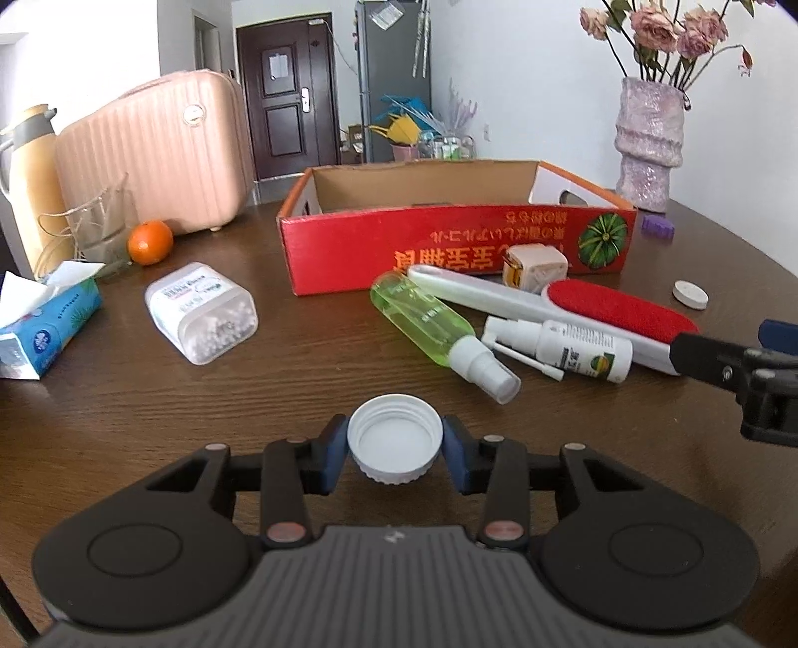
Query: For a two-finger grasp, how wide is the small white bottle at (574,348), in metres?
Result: roughly 0.033 metres
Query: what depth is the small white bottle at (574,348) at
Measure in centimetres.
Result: roughly 20.8 centimetres
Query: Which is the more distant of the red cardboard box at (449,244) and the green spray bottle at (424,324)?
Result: the red cardboard box
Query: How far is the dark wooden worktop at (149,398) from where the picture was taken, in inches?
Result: roughly 8.5 inches
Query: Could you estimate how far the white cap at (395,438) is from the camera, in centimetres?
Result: roughly 14.5 centimetres
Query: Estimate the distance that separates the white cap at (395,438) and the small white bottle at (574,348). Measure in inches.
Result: roughly 5.1 inches
